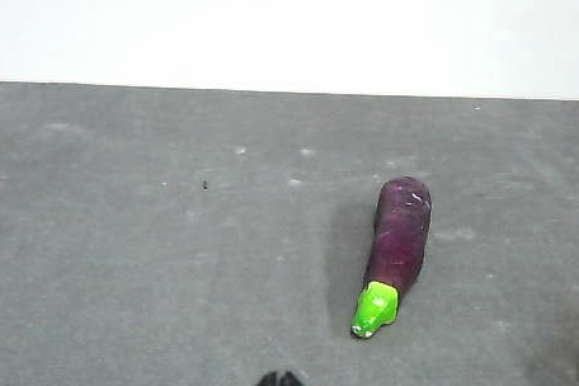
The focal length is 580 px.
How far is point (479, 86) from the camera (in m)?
0.717
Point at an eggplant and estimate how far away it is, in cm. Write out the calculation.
Position in the image: (396, 253)
Opposite edges: (370, 254), (422, 265)
Apparent span = √((422 - 370)² + (265 - 254)²) = 53 px
Actual span ≈ 3.3 cm
Distance from the camera = focal length × actual span / apparent span = 580 × 3.3 / 53 = 36.1 cm
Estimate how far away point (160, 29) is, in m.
0.670
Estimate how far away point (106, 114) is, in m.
0.614
